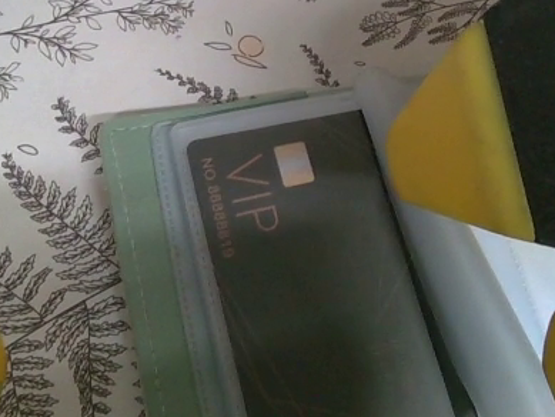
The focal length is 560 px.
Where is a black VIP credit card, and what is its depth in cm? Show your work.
Position in the image: (343, 389)
Endpoints: (225, 322), (411, 279)
Size in pixels = sqrt((411 - 225)^2 + (322 - 279)^2) = 191 px
True size: about 4.8 cm
Distance = focal length * true size / size in pixels = 560 * 4.8 / 191 = 14.1 cm
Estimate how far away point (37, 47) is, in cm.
15.4
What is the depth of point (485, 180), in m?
0.086
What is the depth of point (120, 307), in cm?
13.6
